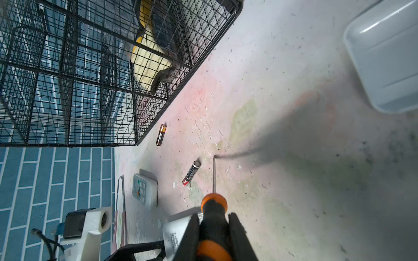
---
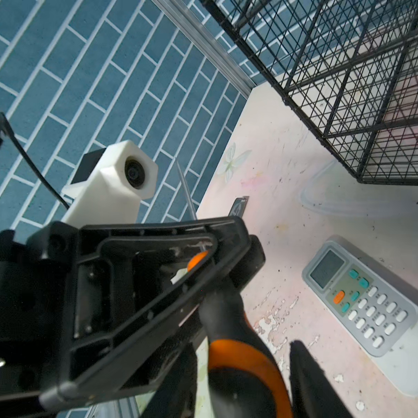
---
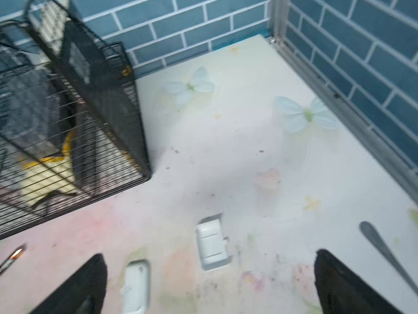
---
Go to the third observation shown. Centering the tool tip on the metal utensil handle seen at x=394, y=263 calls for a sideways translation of 22.2 cm to the right.
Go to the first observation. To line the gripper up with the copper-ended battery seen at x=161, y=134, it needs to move 10.0 cm to the left.
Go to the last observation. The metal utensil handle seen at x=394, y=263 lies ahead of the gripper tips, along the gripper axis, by 9.7 cm.
